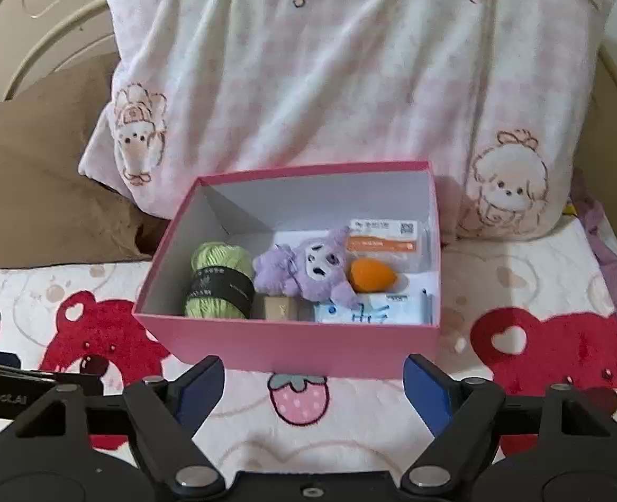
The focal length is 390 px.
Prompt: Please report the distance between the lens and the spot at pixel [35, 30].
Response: 0.537 m.

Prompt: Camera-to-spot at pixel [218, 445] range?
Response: 0.345 m.

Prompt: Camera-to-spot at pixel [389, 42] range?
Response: 0.376 m.

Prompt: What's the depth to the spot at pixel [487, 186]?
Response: 0.412 m.

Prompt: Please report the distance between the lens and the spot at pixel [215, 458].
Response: 0.335 m.

